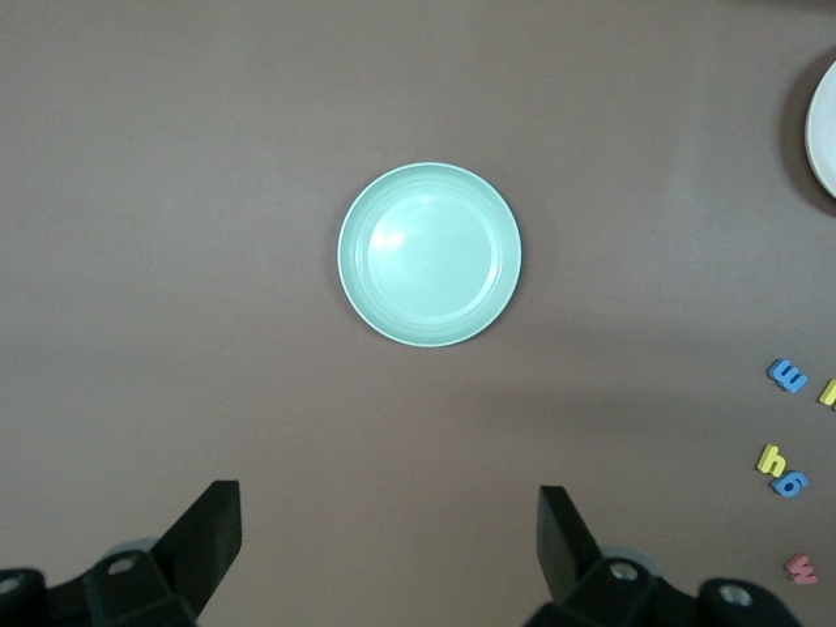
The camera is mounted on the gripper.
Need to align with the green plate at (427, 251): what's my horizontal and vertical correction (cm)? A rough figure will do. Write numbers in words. Right by two centimetres, up by ten centimetres.
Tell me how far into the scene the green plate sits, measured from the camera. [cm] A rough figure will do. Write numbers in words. Fifty-seven centimetres.
